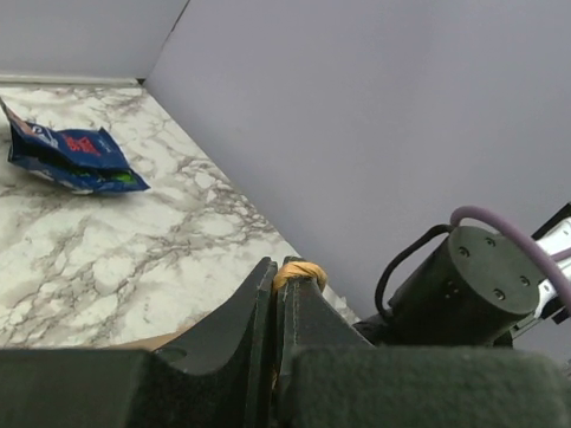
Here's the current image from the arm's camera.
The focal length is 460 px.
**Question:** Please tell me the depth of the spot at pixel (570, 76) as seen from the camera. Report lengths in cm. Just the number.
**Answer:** 69.5

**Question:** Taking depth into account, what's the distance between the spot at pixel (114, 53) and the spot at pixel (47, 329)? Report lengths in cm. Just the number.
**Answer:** 61.5

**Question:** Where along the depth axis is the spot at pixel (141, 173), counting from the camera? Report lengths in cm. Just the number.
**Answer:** 81.8

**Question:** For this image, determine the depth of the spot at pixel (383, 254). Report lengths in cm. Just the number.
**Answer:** 90.6

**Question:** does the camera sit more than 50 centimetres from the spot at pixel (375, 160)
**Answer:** Yep.

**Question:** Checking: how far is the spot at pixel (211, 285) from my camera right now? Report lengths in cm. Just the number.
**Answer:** 73.0

